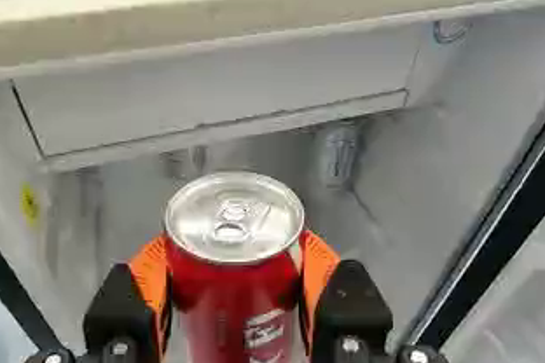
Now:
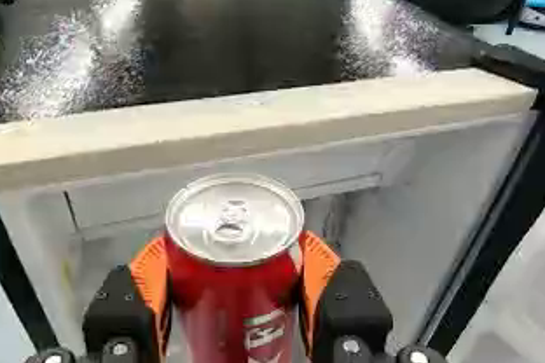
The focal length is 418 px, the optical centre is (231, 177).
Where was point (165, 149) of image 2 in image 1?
[133, 19]
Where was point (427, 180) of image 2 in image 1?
[463, 97]
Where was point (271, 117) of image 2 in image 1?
out of view
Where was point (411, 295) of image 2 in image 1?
[437, 235]
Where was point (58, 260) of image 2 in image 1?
[18, 188]
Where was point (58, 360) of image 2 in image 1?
on the gripper
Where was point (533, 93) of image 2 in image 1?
out of view
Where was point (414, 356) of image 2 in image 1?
on the gripper
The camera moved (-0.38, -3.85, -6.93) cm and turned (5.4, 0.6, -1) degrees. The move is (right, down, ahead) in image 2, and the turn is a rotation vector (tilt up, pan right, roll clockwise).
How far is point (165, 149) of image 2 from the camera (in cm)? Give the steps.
Match in image 1: (133, 19)
Lens distortion: small
With the camera's turn undone = (133, 19) rotated by (-5.4, -0.6, 1) degrees = (134, 61)
Disparity in y = 61 - 149 = -88 px
Pixels from centre = 61 - 177 = -116 px
Depth = (focal length · move down - pixels from centre · move ahead) / disparity = (418 · (-3.85) - (-116) · (-6.93)) / (-88) = (-1609.3 - 803.88) / (-88) = -2413.18 / (-88) = 27.4 cm
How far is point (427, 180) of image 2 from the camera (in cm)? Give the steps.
Match in image 1: (463, 97)
Lens distortion: small
With the camera's turn undone = (463, 97) rotated by (-5.4, -0.6, 1) degrees = (455, 141)
Disparity in y = 141 - 180 = -39 px
Pixels from centre = 141 - 177 = -36 px
Depth = (focal length · move down - pixels from centre · move ahead) / disparity = (418 · (-3.85) - (-36) · (-6.93)) / (-39) = (-1609.3 - 249.48) / (-39) = -1858.78 / (-39) = 47.7 cm
